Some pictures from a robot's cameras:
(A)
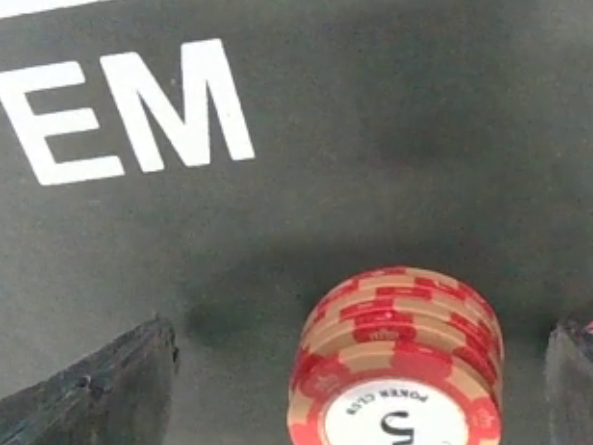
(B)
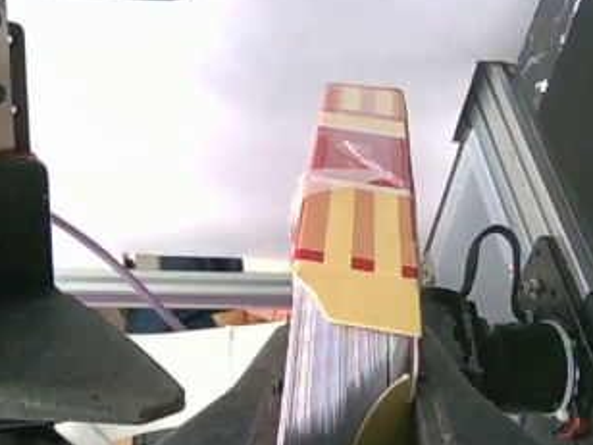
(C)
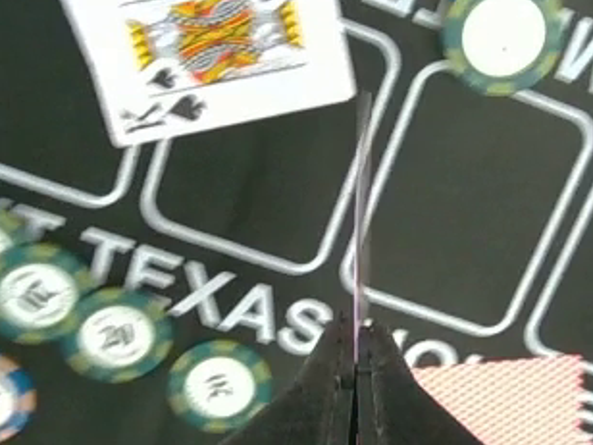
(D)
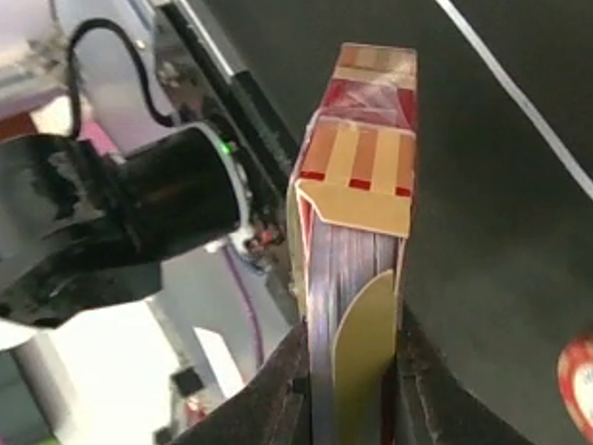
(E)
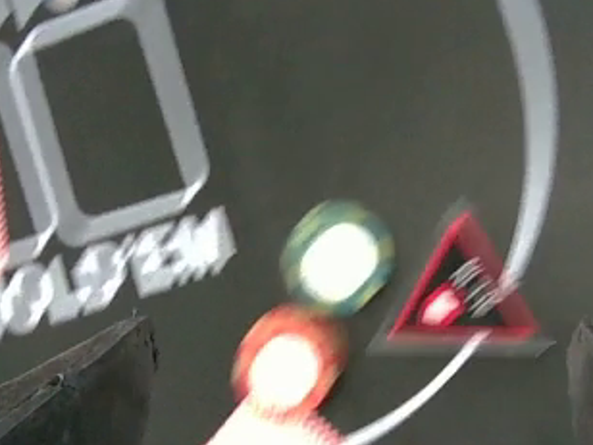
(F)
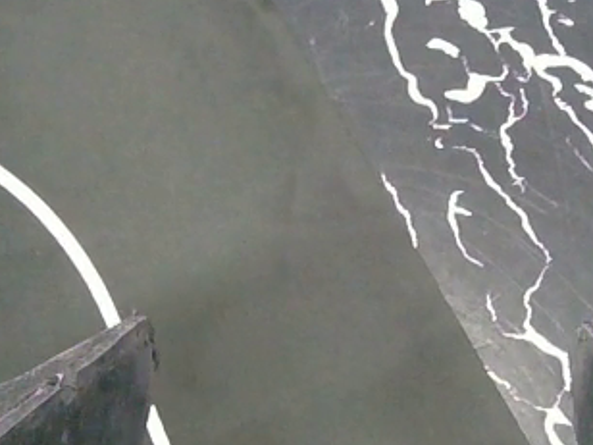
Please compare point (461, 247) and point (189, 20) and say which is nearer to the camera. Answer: point (461, 247)
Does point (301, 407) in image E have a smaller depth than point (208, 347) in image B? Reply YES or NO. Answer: YES
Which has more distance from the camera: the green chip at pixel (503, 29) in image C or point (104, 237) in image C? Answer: point (104, 237) in image C
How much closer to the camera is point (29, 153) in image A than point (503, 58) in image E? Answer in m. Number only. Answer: 0.156
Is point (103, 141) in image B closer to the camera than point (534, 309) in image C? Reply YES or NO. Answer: NO
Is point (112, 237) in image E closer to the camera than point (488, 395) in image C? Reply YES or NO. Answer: NO
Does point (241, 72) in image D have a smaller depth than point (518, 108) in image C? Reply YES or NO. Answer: NO
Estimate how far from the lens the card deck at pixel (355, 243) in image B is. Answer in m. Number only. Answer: 0.126
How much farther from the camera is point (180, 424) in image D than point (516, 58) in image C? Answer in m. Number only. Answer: 0.720
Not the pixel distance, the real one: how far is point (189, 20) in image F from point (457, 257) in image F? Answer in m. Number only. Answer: 0.135
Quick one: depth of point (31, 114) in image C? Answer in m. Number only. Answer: 0.279
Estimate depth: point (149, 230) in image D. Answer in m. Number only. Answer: 0.384
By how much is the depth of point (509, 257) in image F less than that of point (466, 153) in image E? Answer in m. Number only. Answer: 0.065
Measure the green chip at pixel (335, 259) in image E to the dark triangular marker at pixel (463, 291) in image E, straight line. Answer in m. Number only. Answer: 0.054
